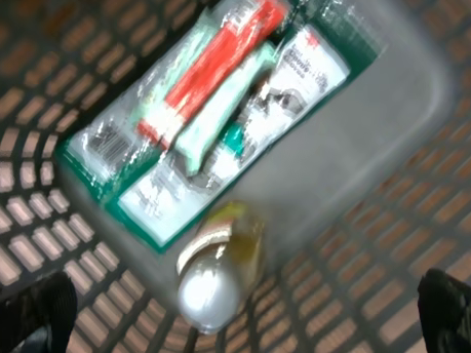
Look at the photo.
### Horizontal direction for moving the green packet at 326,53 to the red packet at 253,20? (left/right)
left

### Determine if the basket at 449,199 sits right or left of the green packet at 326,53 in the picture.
right

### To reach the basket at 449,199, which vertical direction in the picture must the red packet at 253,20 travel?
down

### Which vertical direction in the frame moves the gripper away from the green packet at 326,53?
down

